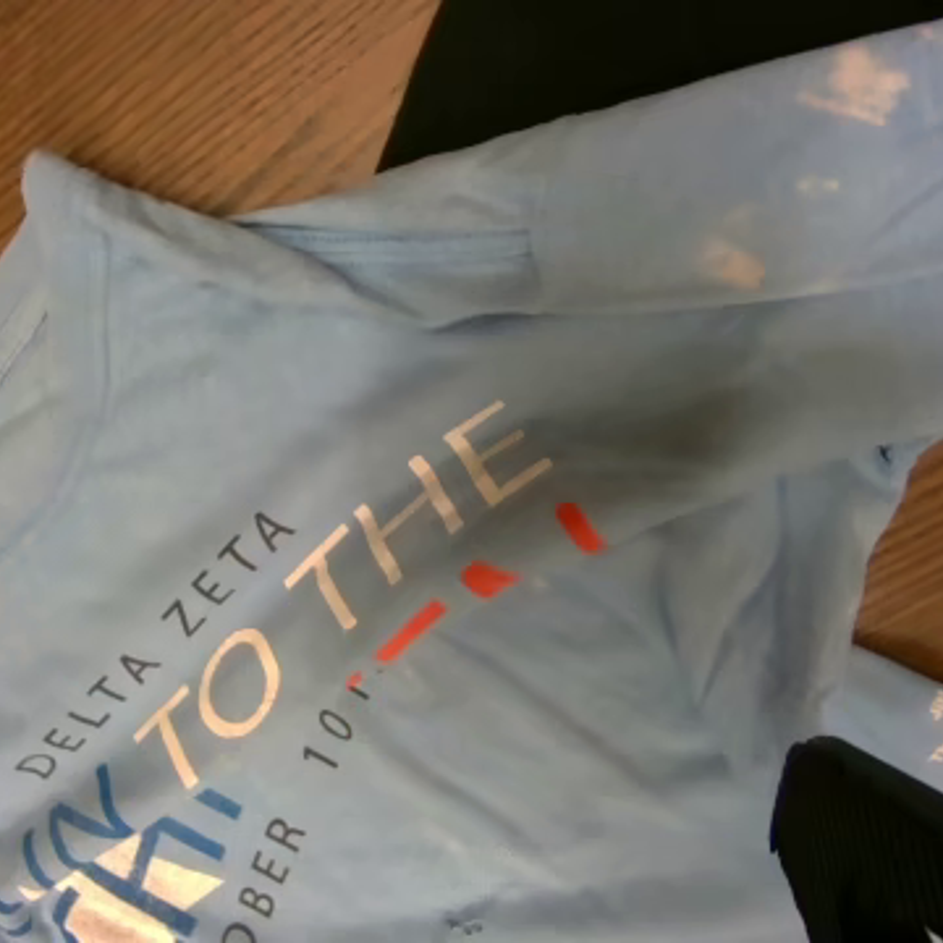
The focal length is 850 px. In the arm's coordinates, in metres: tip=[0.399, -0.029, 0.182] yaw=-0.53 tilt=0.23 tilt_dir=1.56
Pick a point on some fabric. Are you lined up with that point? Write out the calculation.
Fabric: pixel (354, 577)
Going straight down, the gripper lands at: (450, 443)
Offset right in the picture: about -0.030 m
Offset up in the picture: about -0.045 m
Picture right, in the arm's axes = (cos(yaw), sin(yaw)) = (cos(-0.53), sin(-0.53)) = (0.863, -0.506)
Picture up, in the arm's axes = (-sin(yaw), cos(yaw)) = (0.506, 0.863)
Move = offset right * picture right + offset up * picture up = -0.030 * (0.863, -0.506) + (-0.045) * (0.506, 0.863) = (-0.049, -0.024) m
Target = tip + move = (0.399, -0.029) + (-0.049, -0.024) = (0.350, -0.053) m
Length of the move = sqrt((-0.049)^2 + (-0.024)^2) = 0.055 m
Lined up (within 0.02 m)? 0.055 >= 0.02, so no
